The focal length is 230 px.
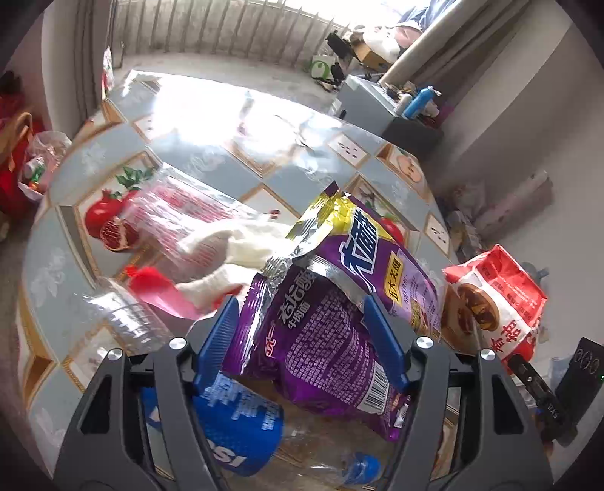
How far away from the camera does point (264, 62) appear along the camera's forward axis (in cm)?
164.9

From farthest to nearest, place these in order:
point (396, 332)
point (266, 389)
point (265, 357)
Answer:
point (266, 389) → point (265, 357) → point (396, 332)

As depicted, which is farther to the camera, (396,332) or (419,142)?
(419,142)

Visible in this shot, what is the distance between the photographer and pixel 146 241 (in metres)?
0.172

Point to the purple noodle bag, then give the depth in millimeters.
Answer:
[321,332], 120 millimeters

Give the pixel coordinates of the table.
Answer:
(64, 272)

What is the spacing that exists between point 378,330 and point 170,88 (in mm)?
442

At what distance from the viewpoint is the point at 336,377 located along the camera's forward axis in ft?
0.377

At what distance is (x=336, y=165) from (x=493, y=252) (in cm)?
25.4

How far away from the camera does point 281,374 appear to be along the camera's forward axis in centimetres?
11.1

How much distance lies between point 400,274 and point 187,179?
21.9 centimetres

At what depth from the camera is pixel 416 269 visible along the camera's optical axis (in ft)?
0.658

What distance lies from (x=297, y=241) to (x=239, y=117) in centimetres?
26.4

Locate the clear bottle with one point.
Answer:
[264,434]

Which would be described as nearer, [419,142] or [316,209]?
[316,209]

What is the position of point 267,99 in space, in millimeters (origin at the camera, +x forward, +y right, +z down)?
(354, -63, -249)

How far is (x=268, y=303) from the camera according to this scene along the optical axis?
0.114m

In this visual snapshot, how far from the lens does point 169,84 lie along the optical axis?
29.1 centimetres

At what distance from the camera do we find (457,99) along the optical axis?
1.026 metres

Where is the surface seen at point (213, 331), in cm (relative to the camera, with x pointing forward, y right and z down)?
(8.2, -3.6, 3.6)
